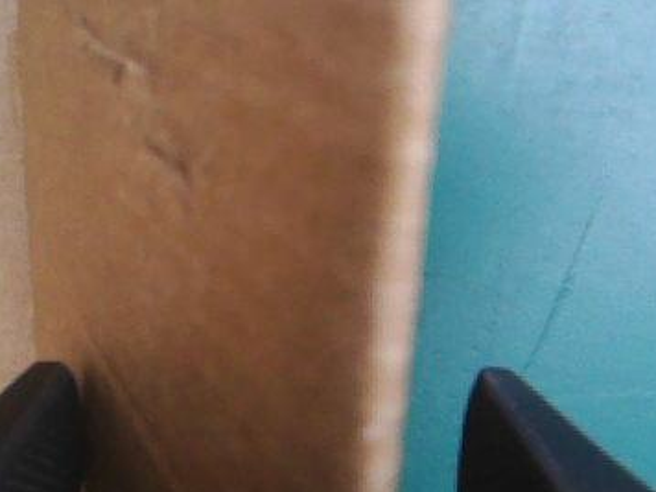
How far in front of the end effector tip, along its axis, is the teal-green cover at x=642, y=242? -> 0.048 meters ahead.
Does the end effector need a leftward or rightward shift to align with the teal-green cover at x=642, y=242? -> Right, I think.
